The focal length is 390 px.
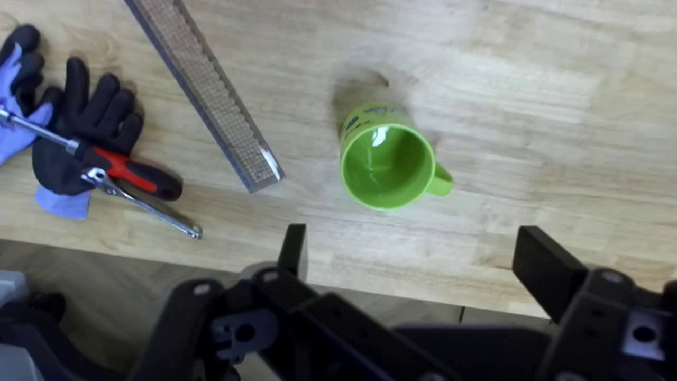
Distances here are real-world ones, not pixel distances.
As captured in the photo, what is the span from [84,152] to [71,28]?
0.123 metres

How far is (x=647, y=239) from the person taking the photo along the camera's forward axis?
0.495m

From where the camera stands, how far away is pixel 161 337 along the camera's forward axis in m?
0.089

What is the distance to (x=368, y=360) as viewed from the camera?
7.6cm

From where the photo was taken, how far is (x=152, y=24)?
38.2 cm

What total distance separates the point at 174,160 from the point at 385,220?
25.8cm

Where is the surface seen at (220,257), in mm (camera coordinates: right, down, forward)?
(-155, 84, 502)

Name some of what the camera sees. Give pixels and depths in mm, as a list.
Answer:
- cup (389, 166): 438 mm

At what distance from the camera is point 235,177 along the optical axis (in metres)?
0.453

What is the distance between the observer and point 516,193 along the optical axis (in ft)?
1.527

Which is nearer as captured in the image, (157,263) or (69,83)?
(69,83)

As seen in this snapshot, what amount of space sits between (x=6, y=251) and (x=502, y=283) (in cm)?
154.1

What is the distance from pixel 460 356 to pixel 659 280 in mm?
601

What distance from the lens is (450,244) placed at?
49.6 cm

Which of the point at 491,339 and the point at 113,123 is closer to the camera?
the point at 491,339

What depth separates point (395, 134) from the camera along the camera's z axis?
42.2cm

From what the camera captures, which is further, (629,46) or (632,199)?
(632,199)

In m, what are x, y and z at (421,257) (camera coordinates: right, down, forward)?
(0.106, 0.085, 0.505)
